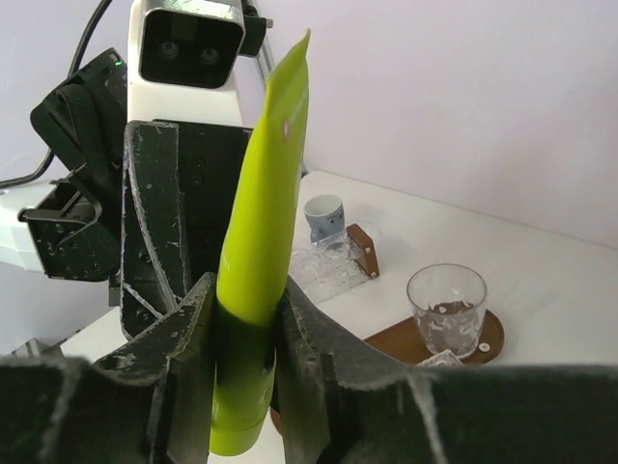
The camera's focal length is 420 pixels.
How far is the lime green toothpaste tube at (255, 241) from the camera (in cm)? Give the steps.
Physical size: about 1.8 cm
Endpoints: (225, 237), (291, 246)
Apparent size = sqrt((291 - 225)^2 + (246 - 237)^2) = 67 px
Depth = focal length * physical size / apparent size = 420 * 1.8 / 67 = 11.3 cm
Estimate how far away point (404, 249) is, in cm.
71.4
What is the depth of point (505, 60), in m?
0.554
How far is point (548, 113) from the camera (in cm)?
54.7
